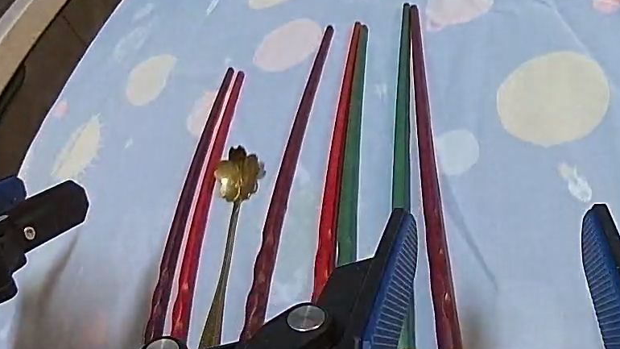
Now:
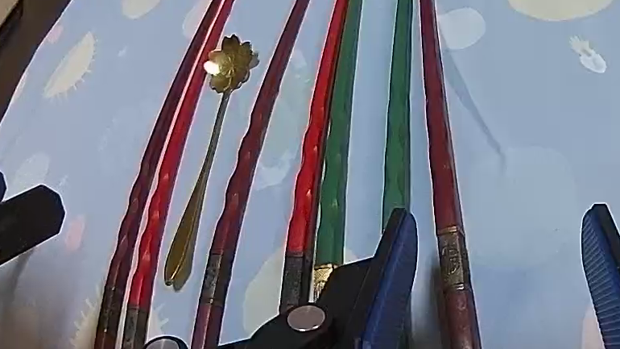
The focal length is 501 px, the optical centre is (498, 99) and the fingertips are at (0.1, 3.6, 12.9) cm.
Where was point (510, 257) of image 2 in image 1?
out of view
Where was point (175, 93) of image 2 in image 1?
[187, 195]
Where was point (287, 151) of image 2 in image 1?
[299, 269]
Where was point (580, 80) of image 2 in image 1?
[567, 209]
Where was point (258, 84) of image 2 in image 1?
[266, 198]
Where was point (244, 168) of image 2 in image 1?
[260, 284]
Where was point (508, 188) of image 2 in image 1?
[502, 319]
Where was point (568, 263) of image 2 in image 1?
out of view
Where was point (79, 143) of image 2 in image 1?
[94, 238]
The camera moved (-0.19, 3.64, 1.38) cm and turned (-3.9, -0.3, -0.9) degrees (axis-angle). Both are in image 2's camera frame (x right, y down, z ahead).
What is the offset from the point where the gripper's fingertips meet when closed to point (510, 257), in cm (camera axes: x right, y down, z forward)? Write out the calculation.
In image 1: out of view, so can't triangulate
Depth by eye ≈ 13.9 cm
Right of the camera = (x − centre x) × depth ÷ focal length = (510 − 498) × 13.9 ÷ 501 = 0.3 cm
Down from the camera = (y − centre y) × depth ÷ focal length = (257 − 99) × 13.9 ÷ 501 = 4.4 cm
Offset = (right, down, depth) − fingertips = (0.3, 4.4, 13.9) − (0.1, 3.6, 12.9) = (0.2, 0.8, 1.0) cm
Between the fingers? maybe
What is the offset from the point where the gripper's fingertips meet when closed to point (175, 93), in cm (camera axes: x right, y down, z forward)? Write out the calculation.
In image 1: (187, 195)
Lens distortion: too large to triangulate
Depth by eye ≈ 21.2 cm
Right of the camera ≈ -16.1 cm
Down from the camera ≈ -0.3 cm
Offset = (right, down, depth) − fingertips = (-16.1, -0.3, 21.2) − (0.1, 3.6, 12.9) = (-16.2, -3.9, 8.3) cm
Between the fingers? no
